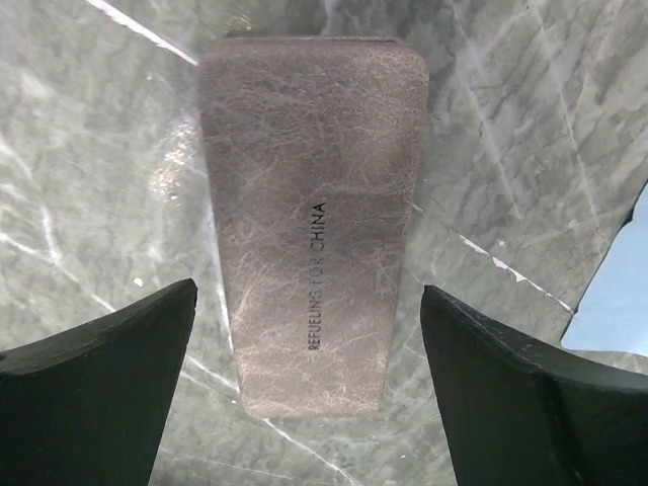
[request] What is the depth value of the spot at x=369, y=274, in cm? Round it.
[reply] The spot at x=369, y=274 appears at a camera distance of 14 cm.
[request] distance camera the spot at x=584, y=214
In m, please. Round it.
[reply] The z-distance from the camera to the spot at x=584, y=214 is 0.17 m.
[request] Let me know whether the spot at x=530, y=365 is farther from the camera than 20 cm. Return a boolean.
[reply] false
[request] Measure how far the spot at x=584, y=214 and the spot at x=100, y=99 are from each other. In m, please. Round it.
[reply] Taking depth into account, the spot at x=584, y=214 and the spot at x=100, y=99 are 0.20 m apart.
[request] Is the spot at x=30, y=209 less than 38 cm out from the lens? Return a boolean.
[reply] true
